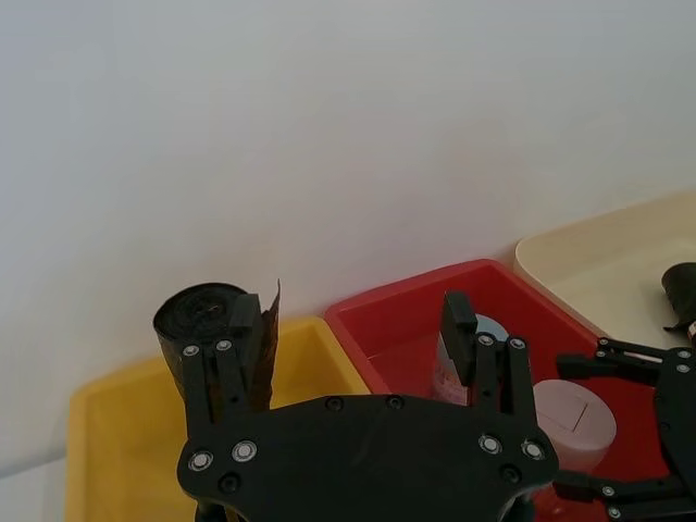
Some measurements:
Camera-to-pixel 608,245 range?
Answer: 51.8 cm
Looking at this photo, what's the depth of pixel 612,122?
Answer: 43.6 cm
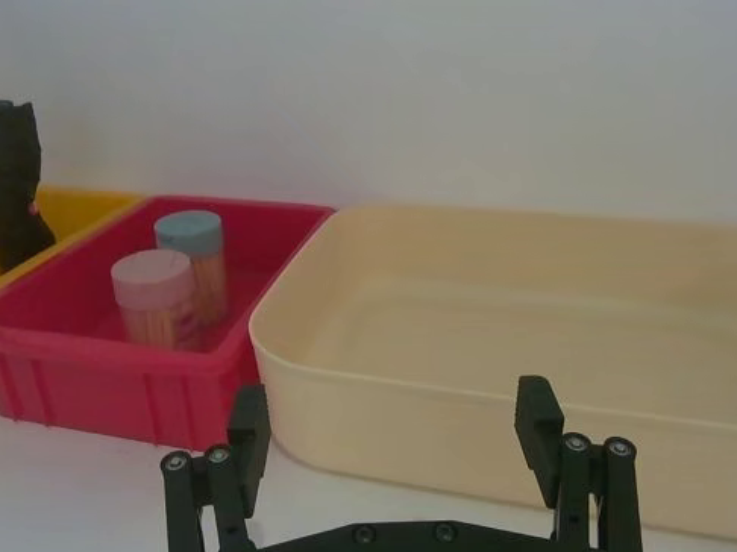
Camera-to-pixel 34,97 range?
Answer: 55.2 cm
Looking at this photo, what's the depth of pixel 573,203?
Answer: 48.4 cm
